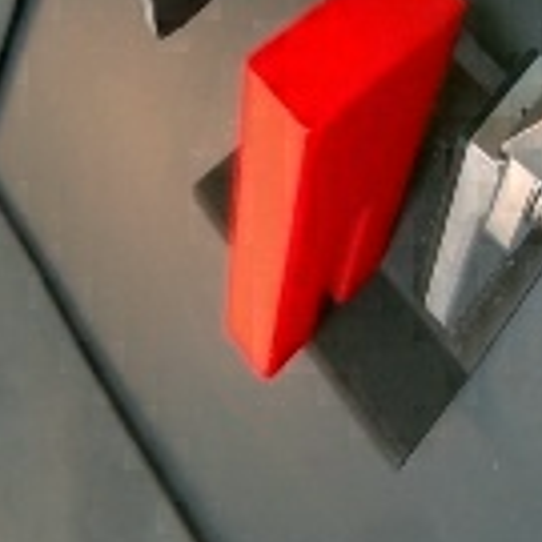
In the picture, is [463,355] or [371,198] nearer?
[371,198]

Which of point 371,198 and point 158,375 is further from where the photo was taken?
point 158,375

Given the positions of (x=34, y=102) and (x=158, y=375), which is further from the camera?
(x=34, y=102)

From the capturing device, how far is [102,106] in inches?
13.44

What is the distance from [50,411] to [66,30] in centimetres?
16.0

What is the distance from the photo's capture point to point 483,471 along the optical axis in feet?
0.812

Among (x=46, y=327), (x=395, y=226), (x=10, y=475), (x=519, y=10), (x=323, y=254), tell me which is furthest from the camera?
(x=46, y=327)

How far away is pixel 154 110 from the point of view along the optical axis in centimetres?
32.2

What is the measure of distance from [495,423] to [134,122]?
20.9 centimetres

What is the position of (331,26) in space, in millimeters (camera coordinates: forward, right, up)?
(162, 16, 48)

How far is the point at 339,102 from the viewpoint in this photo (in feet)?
0.496

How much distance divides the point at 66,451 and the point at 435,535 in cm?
19.2

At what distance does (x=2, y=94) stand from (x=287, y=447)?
0.244 metres

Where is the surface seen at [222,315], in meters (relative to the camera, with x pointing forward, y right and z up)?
(0.310, -0.024, -0.016)

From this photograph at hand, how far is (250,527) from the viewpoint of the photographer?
312mm

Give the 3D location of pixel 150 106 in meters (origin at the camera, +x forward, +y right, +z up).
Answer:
(0.323, -0.062, 0.064)

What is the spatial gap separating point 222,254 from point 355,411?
10.1 cm

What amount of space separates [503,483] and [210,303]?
0.484ft

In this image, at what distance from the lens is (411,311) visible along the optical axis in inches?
9.81

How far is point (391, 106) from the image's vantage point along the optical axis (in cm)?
17.2

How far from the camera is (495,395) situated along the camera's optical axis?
242 mm

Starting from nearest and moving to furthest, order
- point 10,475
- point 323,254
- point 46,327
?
point 323,254 < point 10,475 < point 46,327

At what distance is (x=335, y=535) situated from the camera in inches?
11.30
